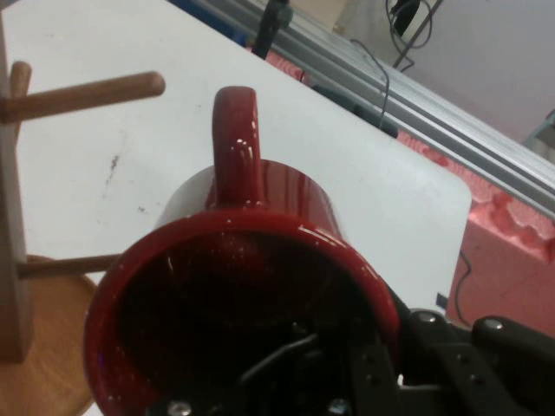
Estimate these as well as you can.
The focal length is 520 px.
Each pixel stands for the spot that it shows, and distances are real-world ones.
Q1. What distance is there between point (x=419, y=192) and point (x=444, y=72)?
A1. 44.2 centimetres

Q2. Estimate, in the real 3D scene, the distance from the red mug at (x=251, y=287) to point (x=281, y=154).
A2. 43.5 centimetres

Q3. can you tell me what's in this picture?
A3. a shiny red mug is right in front of the camera, with a wooden peg stand on the left, a white tabletop below and a metal rail and pinkish-red material behind.

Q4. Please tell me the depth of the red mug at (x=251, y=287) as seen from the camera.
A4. 20.0 centimetres

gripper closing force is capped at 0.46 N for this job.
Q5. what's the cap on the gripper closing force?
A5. the closing force is capped at 0.46 N.

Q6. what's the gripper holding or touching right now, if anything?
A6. it looks like it's holding the red mug by its rim.

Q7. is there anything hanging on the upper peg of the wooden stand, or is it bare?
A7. it's bare

